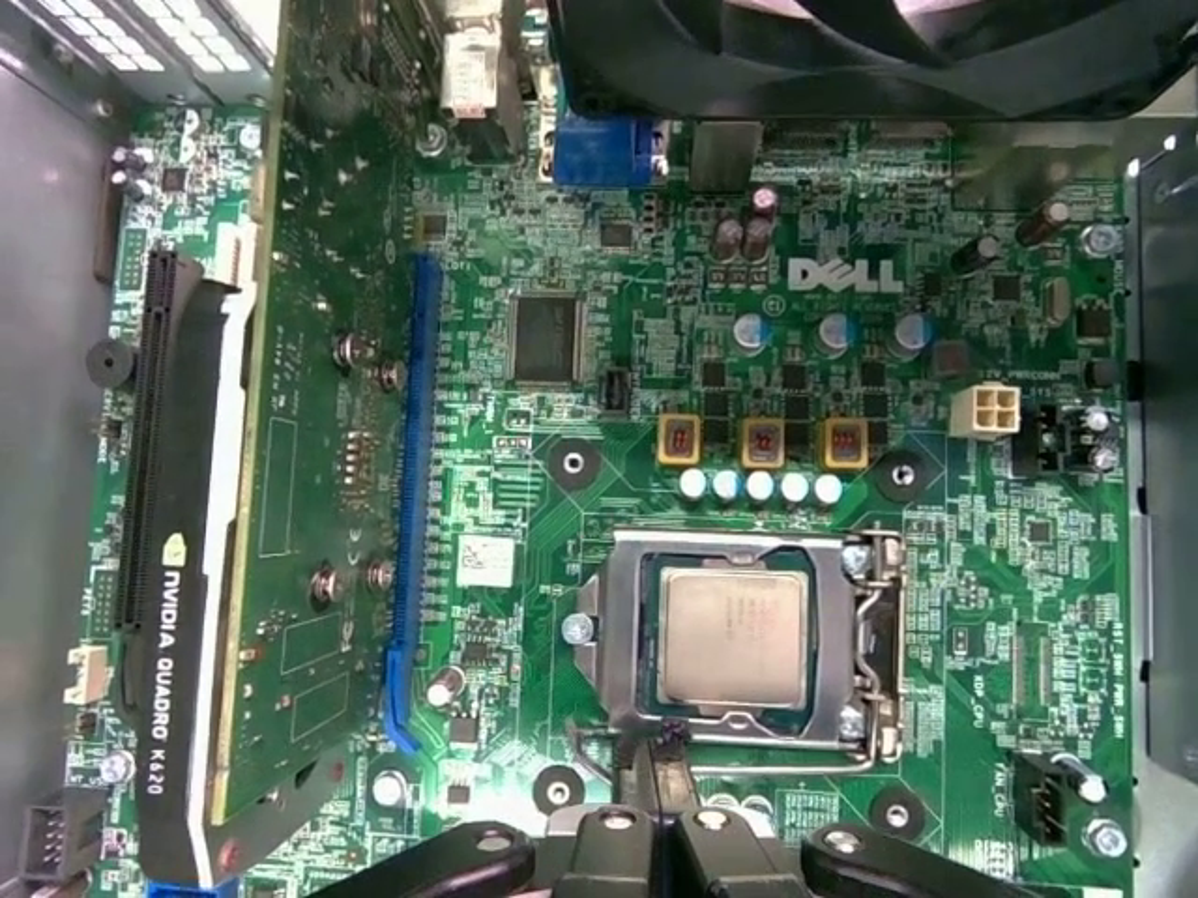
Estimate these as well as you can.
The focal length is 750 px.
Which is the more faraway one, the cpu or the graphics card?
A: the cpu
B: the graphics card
A
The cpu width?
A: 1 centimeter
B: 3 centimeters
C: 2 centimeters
B
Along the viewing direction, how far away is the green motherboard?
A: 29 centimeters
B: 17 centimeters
B
